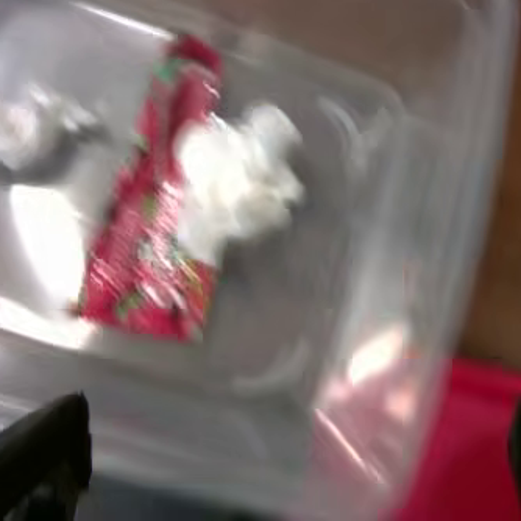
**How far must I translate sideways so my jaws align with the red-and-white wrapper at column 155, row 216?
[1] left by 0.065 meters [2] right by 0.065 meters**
[1] left by 0.065 meters

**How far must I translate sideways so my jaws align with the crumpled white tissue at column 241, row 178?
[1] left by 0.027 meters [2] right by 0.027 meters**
[1] left by 0.027 meters

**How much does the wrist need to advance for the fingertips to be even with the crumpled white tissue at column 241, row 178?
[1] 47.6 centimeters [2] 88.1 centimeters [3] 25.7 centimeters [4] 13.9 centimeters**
[4] 13.9 centimeters

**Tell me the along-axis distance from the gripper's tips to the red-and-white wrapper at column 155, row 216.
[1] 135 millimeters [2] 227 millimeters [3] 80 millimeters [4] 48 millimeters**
[1] 135 millimeters

